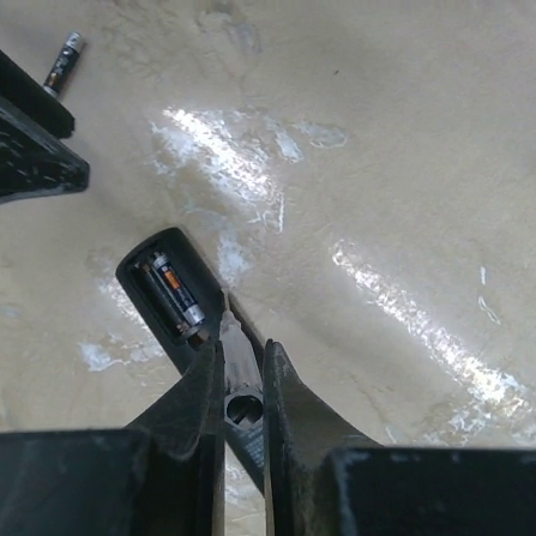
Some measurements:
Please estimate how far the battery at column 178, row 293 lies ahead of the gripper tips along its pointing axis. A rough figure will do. 84mm
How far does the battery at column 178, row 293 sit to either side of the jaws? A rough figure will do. left: 38mm
